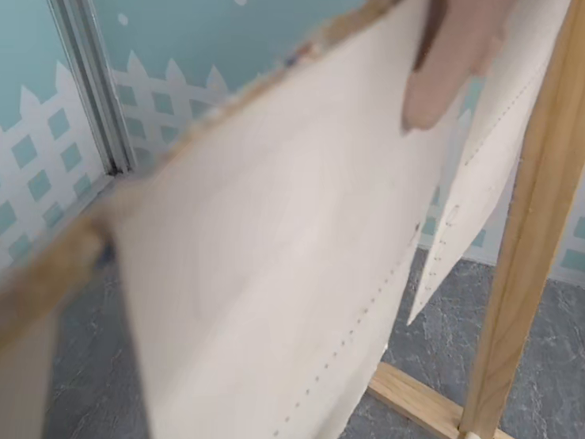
Q: Is the surface at <158, 36> more distant from the camera than 30 cm? Yes or no?
A: yes
Q: Between the surface at <158, 36> and the surface at <146, 366>, what's the distance?
A: It's about 63.8 cm.
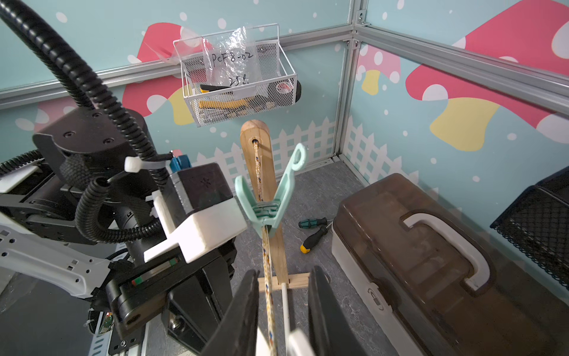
Q: Is the surface at <326, 28> more distant from the camera than 130 cm? Yes or no?
A: no
Q: Between the surface at <460, 214> and the surface at <473, 146>, what's the distance?
A: It's about 15.1 cm.
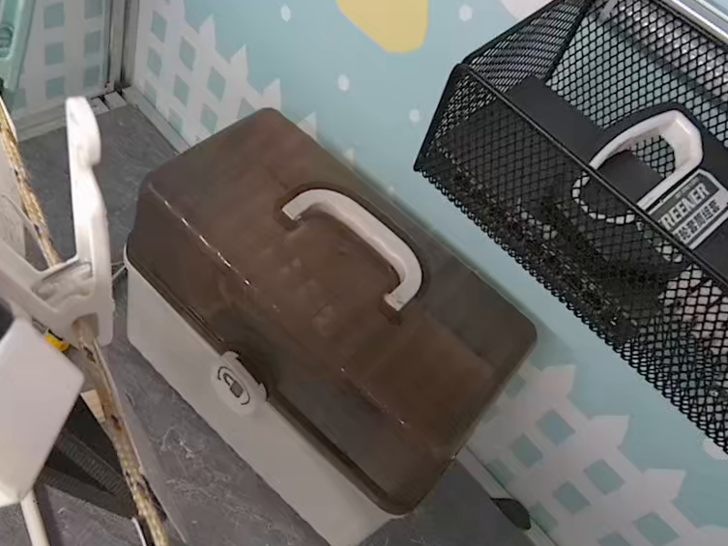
Q: Is the surface at <231, 439> more distant from the camera than 140 cm? Yes or no?
A: no
Q: Between the surface at <281, 74> and the surface at <594, 231>, what's the distance?
A: It's about 45.8 cm.
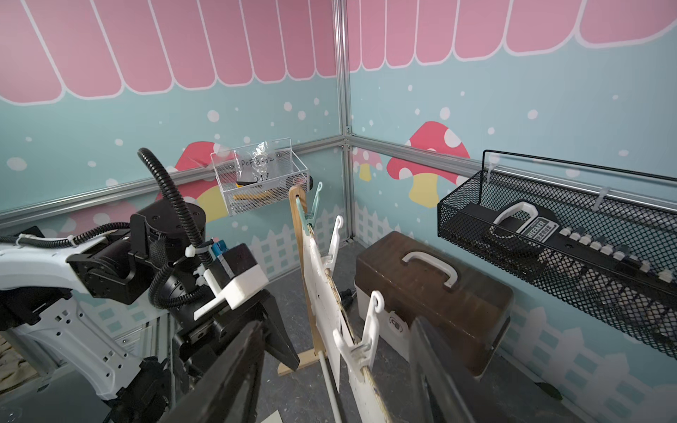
Q: Is the surface at <599, 352> more distant from the camera than 30 cm? Yes or no?
A: yes
Q: Between the surface at <462, 369> and the surface at <130, 332>, what's the distance?
A: It's about 98.4 cm.
